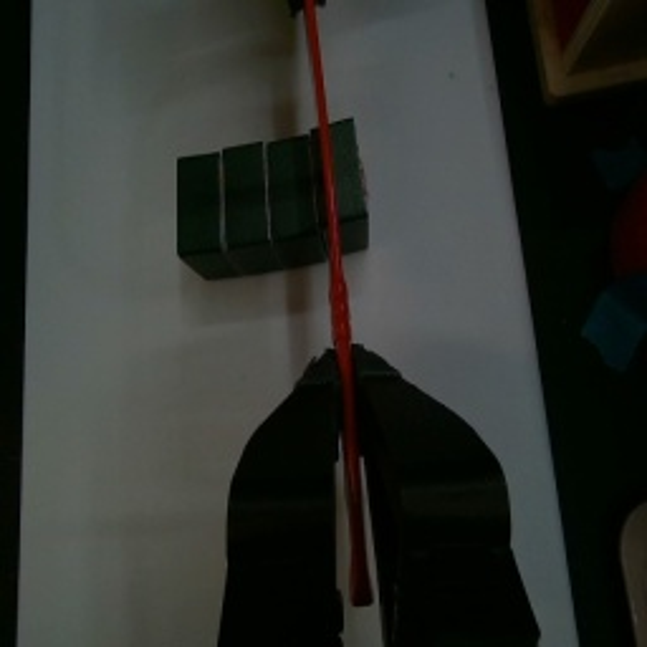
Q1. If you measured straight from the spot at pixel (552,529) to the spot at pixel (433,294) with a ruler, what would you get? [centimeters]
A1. 10.1

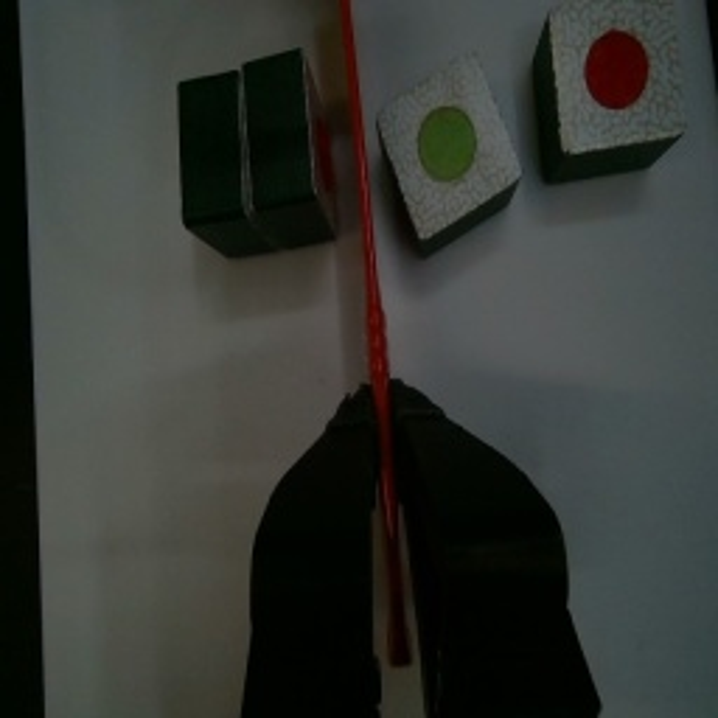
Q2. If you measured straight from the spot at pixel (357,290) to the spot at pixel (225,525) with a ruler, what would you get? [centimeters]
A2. 8.5

